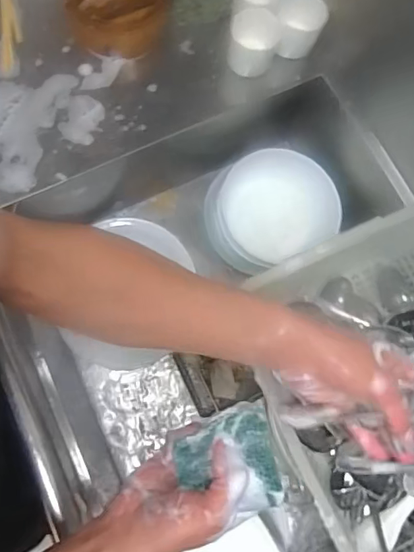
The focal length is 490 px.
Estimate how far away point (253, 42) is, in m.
0.634
